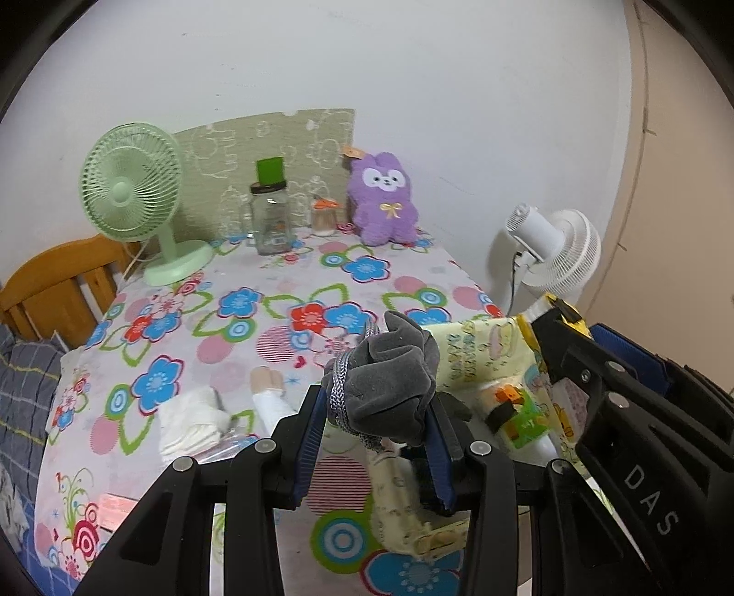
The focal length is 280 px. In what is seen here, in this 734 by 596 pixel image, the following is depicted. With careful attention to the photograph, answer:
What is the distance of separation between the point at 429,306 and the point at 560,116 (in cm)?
81.2

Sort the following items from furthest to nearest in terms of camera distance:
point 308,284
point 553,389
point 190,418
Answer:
1. point 308,284
2. point 190,418
3. point 553,389

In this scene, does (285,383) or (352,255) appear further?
(352,255)

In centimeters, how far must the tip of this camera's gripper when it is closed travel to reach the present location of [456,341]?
12.3

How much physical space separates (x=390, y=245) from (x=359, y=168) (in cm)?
18.2

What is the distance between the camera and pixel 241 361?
1.030 feet

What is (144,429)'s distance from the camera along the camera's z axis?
8.76 inches

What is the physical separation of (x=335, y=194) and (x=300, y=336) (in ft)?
1.358

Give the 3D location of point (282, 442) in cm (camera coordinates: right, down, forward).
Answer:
(-2.7, 3.8, 7.9)

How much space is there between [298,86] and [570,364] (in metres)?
0.656

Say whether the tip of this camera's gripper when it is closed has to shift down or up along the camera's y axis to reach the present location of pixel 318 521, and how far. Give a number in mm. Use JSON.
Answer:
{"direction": "down", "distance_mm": 128}

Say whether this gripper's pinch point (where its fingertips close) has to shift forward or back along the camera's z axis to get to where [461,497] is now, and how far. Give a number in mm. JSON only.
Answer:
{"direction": "back", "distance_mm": 69}

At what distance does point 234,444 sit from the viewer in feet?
0.705

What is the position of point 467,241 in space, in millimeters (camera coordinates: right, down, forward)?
(292, -237, 787)

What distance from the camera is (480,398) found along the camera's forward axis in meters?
0.250

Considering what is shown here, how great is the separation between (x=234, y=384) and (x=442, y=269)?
1.273 feet

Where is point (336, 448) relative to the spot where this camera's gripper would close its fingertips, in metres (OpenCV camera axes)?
(-0.030, 0.082, 0.108)

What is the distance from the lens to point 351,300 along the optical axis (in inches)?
16.31

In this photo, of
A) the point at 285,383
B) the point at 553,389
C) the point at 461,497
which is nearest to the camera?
the point at 461,497

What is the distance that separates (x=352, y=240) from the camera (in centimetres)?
57.7

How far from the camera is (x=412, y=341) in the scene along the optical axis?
120 millimetres

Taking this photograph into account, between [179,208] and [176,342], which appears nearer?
[176,342]

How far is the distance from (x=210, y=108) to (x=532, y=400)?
74.7 centimetres

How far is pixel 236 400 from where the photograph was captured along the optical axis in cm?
27.1

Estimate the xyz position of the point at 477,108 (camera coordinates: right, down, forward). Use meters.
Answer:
(0.274, -0.540, 0.529)

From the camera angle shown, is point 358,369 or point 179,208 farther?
point 179,208

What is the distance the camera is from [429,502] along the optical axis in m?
0.174
